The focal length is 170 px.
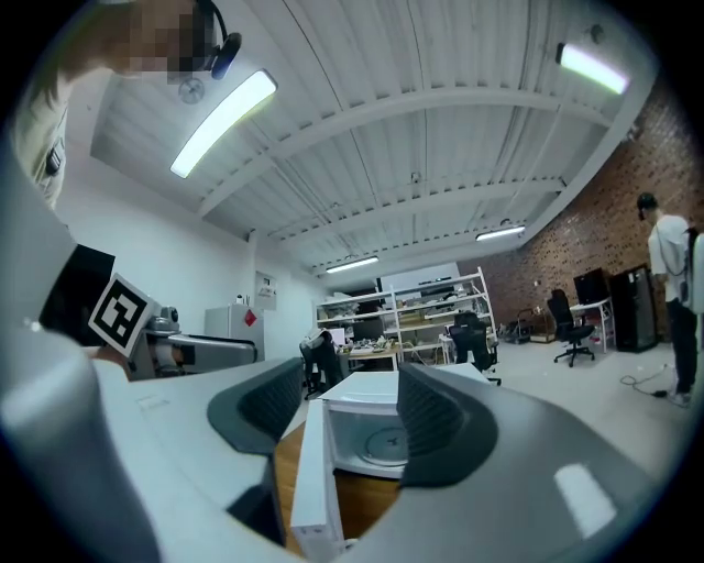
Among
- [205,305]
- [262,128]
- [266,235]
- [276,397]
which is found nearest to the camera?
[276,397]

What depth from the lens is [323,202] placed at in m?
2.557

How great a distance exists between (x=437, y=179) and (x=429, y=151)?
56.8cm

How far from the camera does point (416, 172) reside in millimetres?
2119

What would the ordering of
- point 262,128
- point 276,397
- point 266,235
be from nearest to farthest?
point 276,397 < point 262,128 < point 266,235

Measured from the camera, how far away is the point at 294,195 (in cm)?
229.1

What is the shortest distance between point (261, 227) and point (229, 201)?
760mm

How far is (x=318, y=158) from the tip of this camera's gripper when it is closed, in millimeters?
2309

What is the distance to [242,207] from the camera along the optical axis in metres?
2.280

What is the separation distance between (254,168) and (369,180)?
5.038ft

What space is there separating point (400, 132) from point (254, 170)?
177.5cm

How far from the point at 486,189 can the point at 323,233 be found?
10.309 feet

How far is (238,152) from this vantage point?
1.440 metres

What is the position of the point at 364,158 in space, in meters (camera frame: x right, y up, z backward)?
(0.172, 1.477, -1.900)

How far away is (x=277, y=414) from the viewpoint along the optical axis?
62mm

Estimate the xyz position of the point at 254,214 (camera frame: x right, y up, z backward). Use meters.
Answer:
(-1.631, 0.980, -2.493)

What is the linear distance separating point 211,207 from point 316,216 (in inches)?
64.68

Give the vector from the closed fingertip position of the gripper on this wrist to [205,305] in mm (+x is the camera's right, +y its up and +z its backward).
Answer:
(-1991, -387, -1714)

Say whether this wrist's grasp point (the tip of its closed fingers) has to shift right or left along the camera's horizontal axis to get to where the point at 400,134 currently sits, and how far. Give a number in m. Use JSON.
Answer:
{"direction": "right", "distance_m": 0.594}

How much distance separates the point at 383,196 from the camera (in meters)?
2.555

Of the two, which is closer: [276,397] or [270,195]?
[276,397]

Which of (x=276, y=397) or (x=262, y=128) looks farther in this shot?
(x=262, y=128)

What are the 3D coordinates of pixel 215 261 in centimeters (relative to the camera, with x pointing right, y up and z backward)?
(-202.7, 17.6, -206.5)

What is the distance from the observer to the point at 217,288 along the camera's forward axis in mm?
2036

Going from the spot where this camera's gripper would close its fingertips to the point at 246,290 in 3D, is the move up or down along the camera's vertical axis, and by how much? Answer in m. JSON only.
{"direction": "down", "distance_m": 0.240}

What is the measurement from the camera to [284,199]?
2333 millimetres

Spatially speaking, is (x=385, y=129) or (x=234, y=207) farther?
(x=234, y=207)
